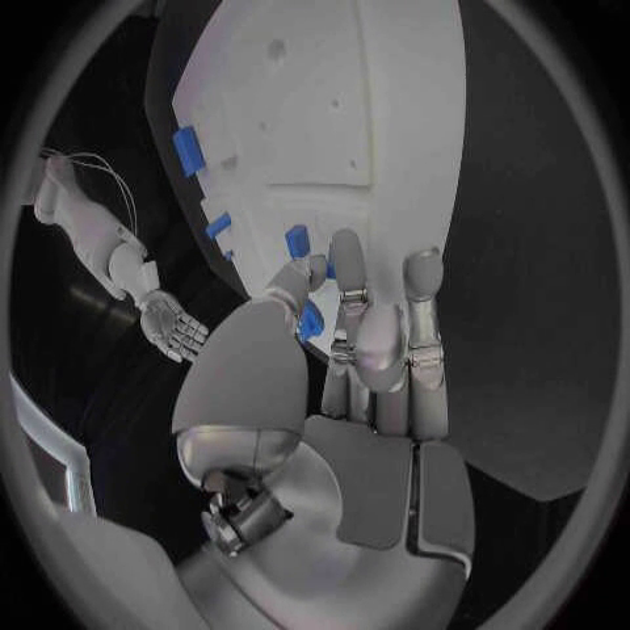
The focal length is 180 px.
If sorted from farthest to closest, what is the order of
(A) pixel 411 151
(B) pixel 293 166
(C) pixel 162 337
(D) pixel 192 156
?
(C) pixel 162 337 → (D) pixel 192 156 → (B) pixel 293 166 → (A) pixel 411 151

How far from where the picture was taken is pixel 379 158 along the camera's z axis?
0.298 feet

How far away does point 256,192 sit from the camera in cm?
17.9

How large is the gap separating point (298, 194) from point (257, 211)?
8.0cm

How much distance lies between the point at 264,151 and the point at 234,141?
55 mm

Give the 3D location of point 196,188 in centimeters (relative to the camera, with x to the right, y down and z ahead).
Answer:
(-25.5, -21.0, 28.8)

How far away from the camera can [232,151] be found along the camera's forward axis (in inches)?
6.01

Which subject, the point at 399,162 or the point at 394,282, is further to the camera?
the point at 394,282

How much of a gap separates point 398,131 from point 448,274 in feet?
0.270

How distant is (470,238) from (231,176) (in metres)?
0.253

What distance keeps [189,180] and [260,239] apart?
0.253 meters

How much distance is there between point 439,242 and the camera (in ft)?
0.318

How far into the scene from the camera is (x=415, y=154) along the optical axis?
7.8 centimetres

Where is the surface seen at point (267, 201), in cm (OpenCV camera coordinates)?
(-5.6, -9.8, 17.7)

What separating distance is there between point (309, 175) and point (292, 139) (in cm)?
2.7

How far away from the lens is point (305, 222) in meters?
0.154

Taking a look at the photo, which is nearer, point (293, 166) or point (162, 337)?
point (293, 166)

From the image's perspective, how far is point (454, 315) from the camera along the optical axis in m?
0.120

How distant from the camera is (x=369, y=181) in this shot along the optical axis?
0.102 m

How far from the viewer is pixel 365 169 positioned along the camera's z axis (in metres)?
0.096

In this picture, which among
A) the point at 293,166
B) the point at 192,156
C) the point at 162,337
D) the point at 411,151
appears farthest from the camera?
the point at 162,337

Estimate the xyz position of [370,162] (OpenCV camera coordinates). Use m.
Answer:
(0.032, -0.076, 0.095)

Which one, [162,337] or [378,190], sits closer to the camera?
[378,190]
